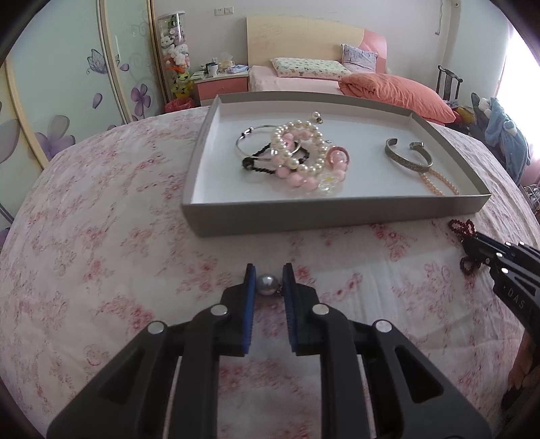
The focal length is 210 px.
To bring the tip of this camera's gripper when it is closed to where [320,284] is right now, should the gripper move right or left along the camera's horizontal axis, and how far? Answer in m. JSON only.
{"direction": "right", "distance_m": 0.033}

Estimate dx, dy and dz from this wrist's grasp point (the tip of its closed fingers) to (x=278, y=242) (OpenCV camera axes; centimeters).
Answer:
(0.7, -1.9, 1.4)

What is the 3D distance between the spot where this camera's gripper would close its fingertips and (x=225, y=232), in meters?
0.042

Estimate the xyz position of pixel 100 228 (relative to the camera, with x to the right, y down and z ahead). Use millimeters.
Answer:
(-161, 8, 149)

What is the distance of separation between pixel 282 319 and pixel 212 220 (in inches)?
2.98

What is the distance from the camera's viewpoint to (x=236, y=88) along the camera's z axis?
1531 millimetres

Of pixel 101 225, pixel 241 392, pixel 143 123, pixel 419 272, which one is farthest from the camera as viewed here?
pixel 143 123

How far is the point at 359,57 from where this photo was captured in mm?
1431

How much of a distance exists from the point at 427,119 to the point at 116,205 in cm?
146.6

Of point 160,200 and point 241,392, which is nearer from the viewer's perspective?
point 241,392

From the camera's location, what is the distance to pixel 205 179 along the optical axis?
17.4 centimetres

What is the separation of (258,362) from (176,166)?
0.640 ft

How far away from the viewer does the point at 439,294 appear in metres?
0.114

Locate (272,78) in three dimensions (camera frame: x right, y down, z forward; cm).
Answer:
(2.3, -110.0, 133.4)

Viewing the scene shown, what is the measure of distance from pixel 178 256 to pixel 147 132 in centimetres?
23.3

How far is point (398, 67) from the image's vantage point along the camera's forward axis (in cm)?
162.9

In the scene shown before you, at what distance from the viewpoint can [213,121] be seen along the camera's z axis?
0.218 metres

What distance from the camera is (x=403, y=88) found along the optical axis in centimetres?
83.2

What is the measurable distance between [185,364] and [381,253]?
0.143 metres

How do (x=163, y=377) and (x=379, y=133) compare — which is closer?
(x=163, y=377)

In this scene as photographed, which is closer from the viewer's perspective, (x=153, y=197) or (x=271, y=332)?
(x=271, y=332)

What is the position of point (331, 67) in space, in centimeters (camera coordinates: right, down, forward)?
(53.8, -132.1, 137.3)

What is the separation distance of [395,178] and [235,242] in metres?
0.176

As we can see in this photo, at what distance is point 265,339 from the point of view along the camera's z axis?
105 millimetres

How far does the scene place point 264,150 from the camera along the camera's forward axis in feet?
0.670

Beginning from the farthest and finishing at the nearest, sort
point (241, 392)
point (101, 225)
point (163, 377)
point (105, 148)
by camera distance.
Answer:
point (105, 148) → point (101, 225) → point (241, 392) → point (163, 377)

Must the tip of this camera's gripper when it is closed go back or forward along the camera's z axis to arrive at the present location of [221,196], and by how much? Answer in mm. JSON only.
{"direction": "forward", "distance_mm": 38}
